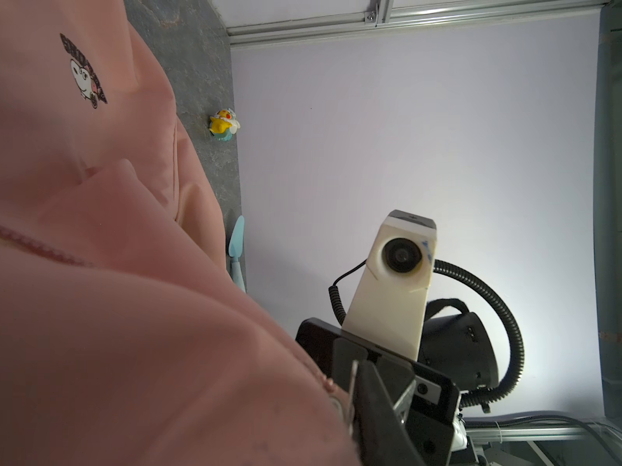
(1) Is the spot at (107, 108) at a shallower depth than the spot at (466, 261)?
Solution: Yes.
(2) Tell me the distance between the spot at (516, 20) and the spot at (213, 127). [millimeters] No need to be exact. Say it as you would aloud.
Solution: Seven hundred eighty-three millimetres.
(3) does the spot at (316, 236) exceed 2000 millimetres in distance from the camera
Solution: No.
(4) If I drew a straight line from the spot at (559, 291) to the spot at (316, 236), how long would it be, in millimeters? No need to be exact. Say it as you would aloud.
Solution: Six hundred sixty-two millimetres.
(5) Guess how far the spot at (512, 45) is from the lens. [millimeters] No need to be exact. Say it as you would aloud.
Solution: Six hundred twenty-eight millimetres.
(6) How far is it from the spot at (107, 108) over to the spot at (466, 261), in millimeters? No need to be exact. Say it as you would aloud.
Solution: Seven hundred sixty-two millimetres.
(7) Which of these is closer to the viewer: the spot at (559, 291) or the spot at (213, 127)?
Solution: The spot at (213, 127).
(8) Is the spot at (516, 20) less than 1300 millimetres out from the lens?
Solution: Yes.
